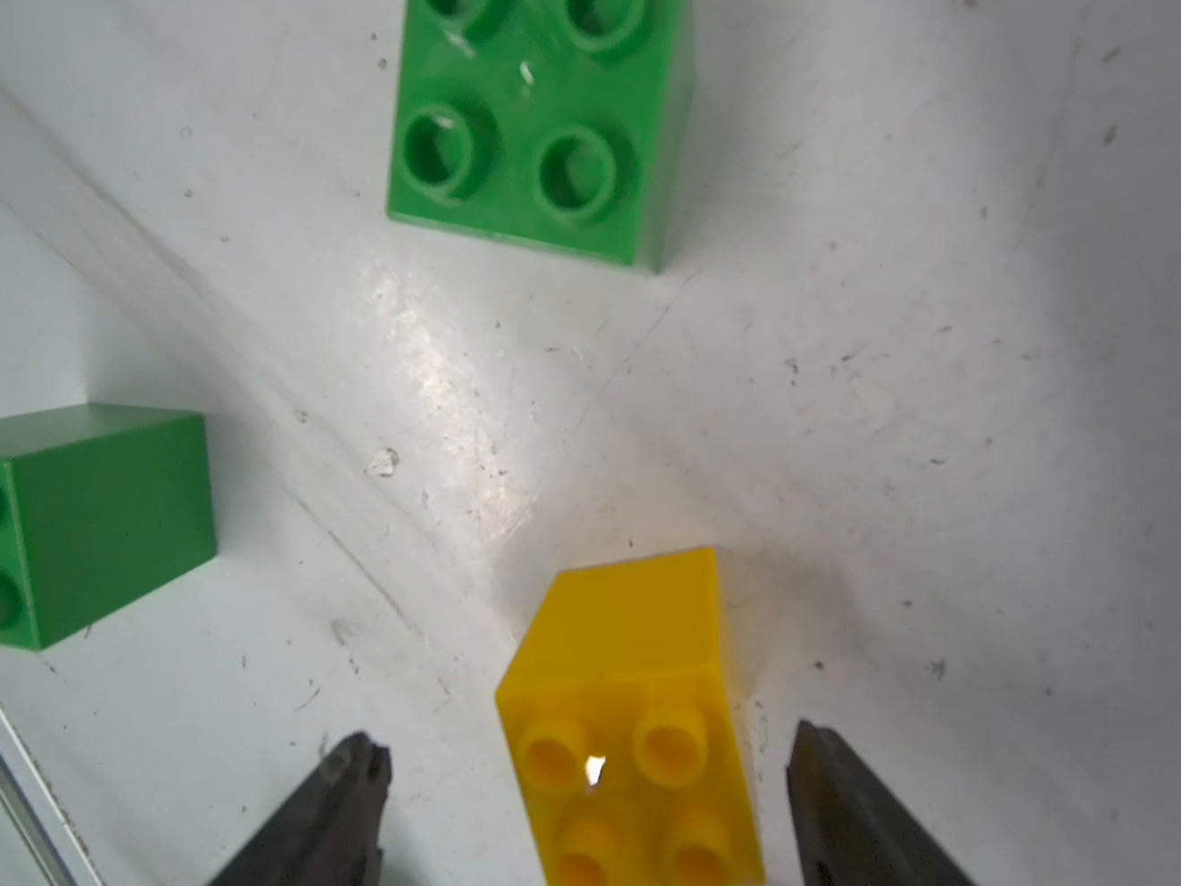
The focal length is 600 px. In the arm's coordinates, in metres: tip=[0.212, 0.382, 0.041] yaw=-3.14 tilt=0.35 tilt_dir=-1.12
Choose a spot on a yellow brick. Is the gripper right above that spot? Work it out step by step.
Yellow brick: pixel (632, 724)
Where the gripper would land: (589, 769)
Gap right in the image ≈ 0.007 m
Gap up in the image ≈ 0.016 m
Image right, in the arm's axes = (cos(yaw), sin(yaw)) = (cos(-3.14), sin(-3.14)) = (-1.000, -0.002)
Image up, in the arm's axes = (-sin(yaw), cos(yaw)) = (0.002, -1.000)
Move = gap right * image right + gap up * image up = 0.007 * (-1.000, -0.002) + 0.016 * (0.002, -1.000) = (-0.007, -0.016) m
New position = tip + move = (0.212, 0.382) + (-0.007, -0.016) = (0.205, 0.366) m
Length of the move = sqrt((-0.007)^2 + (-0.016)^2) = 0.017 m
Lined up (within 0.02 m)? 0.017 < 0.02, so yes
